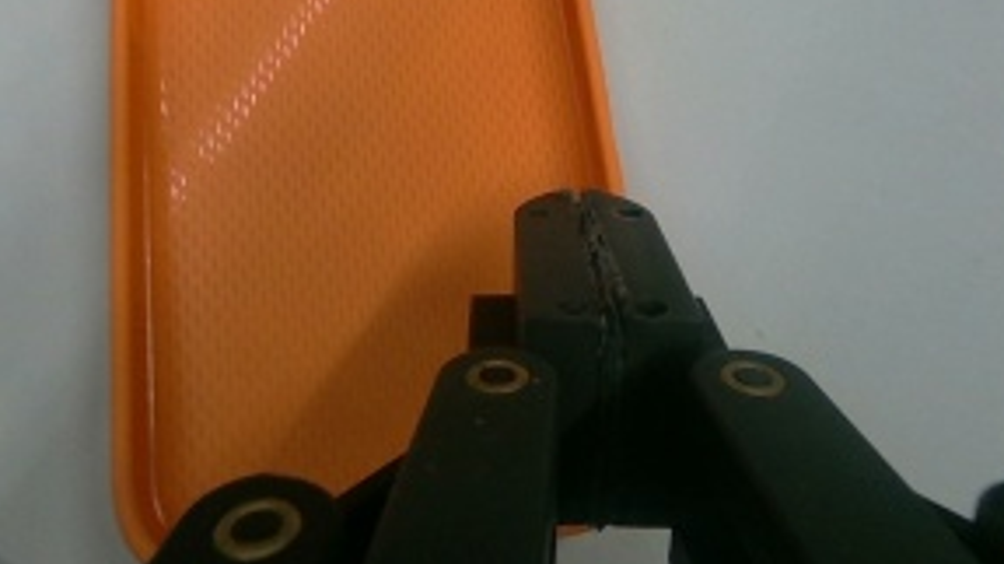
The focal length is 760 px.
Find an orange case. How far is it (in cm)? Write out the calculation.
Pixel: (358, 75)
Edges: (113, 171), (617, 171)
Size in the image = 617 - 113 = 504 px
Actual size ≈ 8.0 cm
Depth = focal length × actual size / size in the image = 760 × 8.0 / 504 = 12.1 cm
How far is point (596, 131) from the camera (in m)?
0.129
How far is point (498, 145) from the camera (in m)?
0.128
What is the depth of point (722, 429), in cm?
6.3
